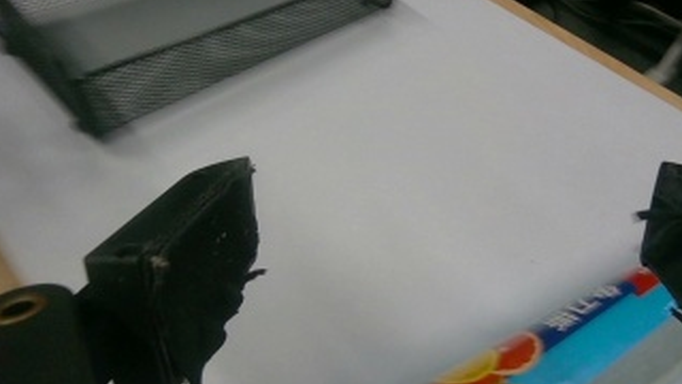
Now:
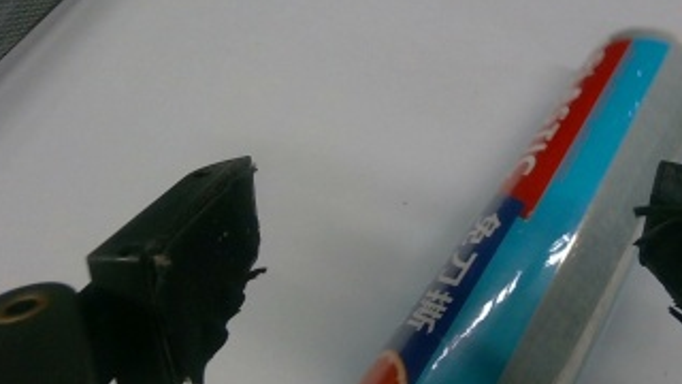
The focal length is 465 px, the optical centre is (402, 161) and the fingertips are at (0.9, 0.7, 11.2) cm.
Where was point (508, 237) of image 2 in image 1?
[622, 301]
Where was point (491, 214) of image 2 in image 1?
[611, 285]
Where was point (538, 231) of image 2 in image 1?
[644, 306]
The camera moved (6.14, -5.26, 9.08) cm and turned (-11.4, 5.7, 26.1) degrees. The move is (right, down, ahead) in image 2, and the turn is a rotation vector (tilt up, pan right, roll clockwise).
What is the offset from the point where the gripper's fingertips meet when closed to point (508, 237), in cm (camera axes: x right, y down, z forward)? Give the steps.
Same point in image 1: (622, 301)
Lens distortion: small
Corrected for the turn = (622, 301) rotated by (11.4, -5.7, -26.1) degrees = (582, 111)
Disparity in y = 111 - 237 = -126 px
Pixels from centre = 111 - 161 = -50 px
Depth = (focal length * move down - pixels from centre * move ahead) / disparity = (465 * (-5.26) - (-50) * 9.08) / (-126) = (-2445.9 - (-454)) / (-126) = -1991.9 / (-126) = 15.8 cm
Right of the camera = (x - centre x) * depth / focal length = (508 - 402) * 15.8 / 465 = 3.6 cm
Down from the camera = (y - centre y) * depth / focal length = (237 - 161) * 15.8 / 465 = 2.6 cm
From the fingertips = (right, down, depth) - fingertips = (3.6, 2.6, 15.8) - (0.9, 0.7, 11.2) = (2.7, 1.9, 4.6) cm
Between the fingers? no
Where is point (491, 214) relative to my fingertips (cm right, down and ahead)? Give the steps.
Same point in image 1: (611, 285)
Lens distortion: small
Corrected for the turn = (611, 285) rotated by (11.4, -5.7, -26.1) degrees = (568, 102)
Disparity in y = 102 - 214 = -112 px
Pixels from centre = 102 - 161 = -59 px
Depth = (focal length * move down - pixels from centre * move ahead) / disparity = (465 * (-5.26) - (-59) * 9.08) / (-112) = (-2445.9 - (-535.72)) / (-112) = -1910.18 / (-112) = 17.1 cm
Right of the camera = (x - centre x) * depth / focal length = (491 - 402) * 17.1 / 465 = 3.3 cm
Down from the camera = (y - centre y) * depth / focal length = (214 - 161) * 17.1 / 465 = 1.9 cm
From the fingertips = (right, down, depth) - fingertips = (3.3, 1.9, 17.1) - (0.9, 0.7, 11.2) = (2.4, 1.2, 5.9) cm
Between the fingers? no
